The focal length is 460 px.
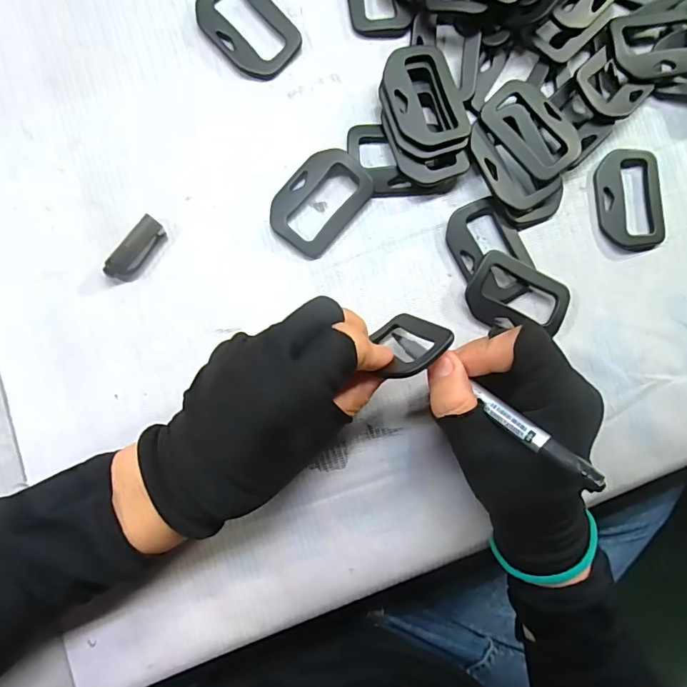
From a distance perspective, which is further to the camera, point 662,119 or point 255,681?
point 255,681

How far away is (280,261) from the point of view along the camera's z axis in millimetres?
269

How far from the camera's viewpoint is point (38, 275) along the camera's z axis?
0.253 meters

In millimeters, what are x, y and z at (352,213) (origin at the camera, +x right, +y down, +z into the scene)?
(5, -76, 270)

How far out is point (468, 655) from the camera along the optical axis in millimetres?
393

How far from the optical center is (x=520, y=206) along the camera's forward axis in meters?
0.274

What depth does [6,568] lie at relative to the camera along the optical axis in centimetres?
19.4

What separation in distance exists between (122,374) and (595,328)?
0.921 ft

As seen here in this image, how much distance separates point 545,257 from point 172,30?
0.258 m

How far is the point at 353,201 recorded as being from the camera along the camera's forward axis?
268 mm

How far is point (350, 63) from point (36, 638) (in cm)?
36.3

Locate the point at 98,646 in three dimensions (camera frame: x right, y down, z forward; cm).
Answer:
(-13.1, 16.2, 24.7)

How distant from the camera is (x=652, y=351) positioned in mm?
287

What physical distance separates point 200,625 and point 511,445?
0.194 meters

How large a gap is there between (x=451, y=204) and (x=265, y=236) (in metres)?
0.114

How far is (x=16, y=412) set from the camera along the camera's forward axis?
24.7 cm

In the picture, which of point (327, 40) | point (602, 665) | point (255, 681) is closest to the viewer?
point (602, 665)

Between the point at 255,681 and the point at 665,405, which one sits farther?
the point at 255,681

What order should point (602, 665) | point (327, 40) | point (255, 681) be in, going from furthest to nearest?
point (255, 681), point (327, 40), point (602, 665)

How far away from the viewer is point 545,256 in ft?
0.928

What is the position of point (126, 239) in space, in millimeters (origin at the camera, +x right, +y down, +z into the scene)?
(-119, -57, 254)

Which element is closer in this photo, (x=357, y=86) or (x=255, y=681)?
(x=357, y=86)

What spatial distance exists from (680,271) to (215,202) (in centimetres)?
29.1
